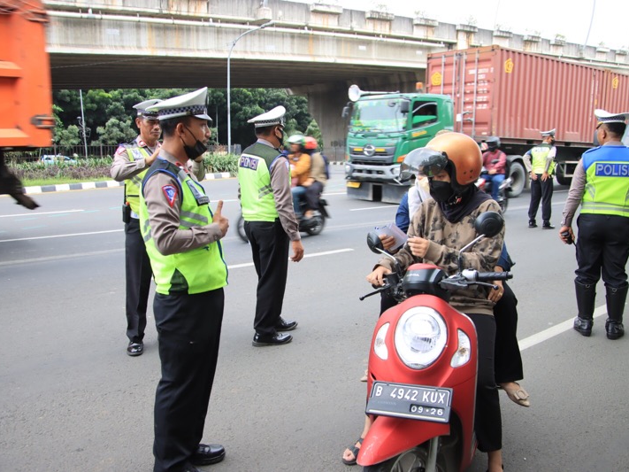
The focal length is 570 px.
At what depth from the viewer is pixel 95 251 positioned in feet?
27.3

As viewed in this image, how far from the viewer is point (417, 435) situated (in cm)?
218

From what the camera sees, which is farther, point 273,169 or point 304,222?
point 304,222

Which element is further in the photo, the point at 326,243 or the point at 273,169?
the point at 326,243

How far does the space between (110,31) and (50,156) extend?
9108 millimetres

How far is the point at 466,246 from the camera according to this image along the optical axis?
255 cm

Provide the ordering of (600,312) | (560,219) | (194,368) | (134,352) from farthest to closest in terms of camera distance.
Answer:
(560,219), (600,312), (134,352), (194,368)

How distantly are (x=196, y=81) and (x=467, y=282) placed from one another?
3246 centimetres

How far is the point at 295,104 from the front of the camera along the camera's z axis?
53180mm

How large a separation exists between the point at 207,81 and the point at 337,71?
7707mm

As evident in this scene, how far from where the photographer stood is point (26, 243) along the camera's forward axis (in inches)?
351

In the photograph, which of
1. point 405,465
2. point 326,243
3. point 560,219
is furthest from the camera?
point 560,219

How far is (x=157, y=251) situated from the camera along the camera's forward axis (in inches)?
110

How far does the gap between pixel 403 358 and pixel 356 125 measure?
40.5ft

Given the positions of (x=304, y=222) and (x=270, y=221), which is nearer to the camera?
(x=270, y=221)

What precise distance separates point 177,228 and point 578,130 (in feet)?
60.8

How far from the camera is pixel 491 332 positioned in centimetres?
276

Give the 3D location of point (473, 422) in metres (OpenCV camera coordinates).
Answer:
(0.71, 0.83, 2.52)

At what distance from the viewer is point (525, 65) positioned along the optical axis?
53.5ft

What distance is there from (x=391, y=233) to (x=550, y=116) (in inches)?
651

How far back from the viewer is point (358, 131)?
14051 millimetres

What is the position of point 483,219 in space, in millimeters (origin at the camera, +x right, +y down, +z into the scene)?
(737, -73, 2470)

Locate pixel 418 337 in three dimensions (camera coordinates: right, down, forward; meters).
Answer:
(0.42, 0.41, 2.29)
